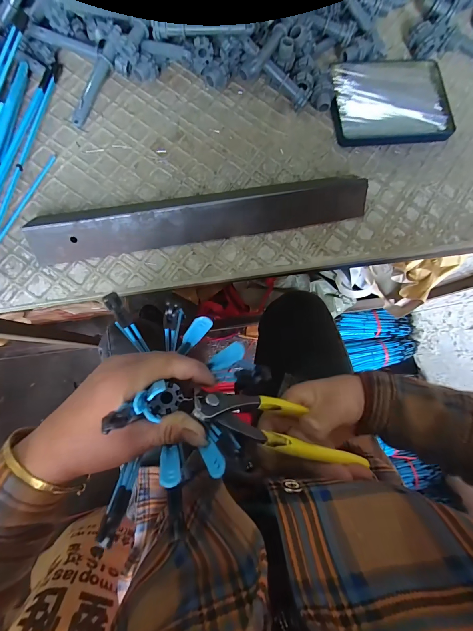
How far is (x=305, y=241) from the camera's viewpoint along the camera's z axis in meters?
0.290

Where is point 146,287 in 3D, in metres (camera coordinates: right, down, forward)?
(-0.086, -0.026, 0.271)

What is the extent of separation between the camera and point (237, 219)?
10.68 inches

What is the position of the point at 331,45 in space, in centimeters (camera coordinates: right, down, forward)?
(10.7, -30.3, 32.0)

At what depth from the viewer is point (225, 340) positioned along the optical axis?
1035mm

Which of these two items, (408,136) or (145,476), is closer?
(408,136)

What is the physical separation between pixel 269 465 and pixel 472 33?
542mm

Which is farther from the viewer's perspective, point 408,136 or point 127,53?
point 408,136

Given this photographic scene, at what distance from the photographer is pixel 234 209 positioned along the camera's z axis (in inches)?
10.49

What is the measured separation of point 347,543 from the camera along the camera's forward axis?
6.56 inches

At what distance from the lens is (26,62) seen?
275mm

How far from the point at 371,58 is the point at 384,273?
0.669 metres

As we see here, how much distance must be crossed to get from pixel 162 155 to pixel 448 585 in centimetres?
37.7

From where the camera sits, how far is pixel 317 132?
12.19 inches

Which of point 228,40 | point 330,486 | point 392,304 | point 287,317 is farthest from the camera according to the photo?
point 392,304

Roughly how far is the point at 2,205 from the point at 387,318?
3.416ft

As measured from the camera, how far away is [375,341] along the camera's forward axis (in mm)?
984

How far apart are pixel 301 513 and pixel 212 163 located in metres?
0.310

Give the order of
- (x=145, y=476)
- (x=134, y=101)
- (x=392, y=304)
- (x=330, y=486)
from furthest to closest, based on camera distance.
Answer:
(x=392, y=304), (x=145, y=476), (x=134, y=101), (x=330, y=486)

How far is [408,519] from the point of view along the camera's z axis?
0.558ft

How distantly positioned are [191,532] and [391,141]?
41.4 cm

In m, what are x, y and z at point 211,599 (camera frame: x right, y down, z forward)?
(-0.014, 0.155, 0.156)

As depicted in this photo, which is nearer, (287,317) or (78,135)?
(78,135)
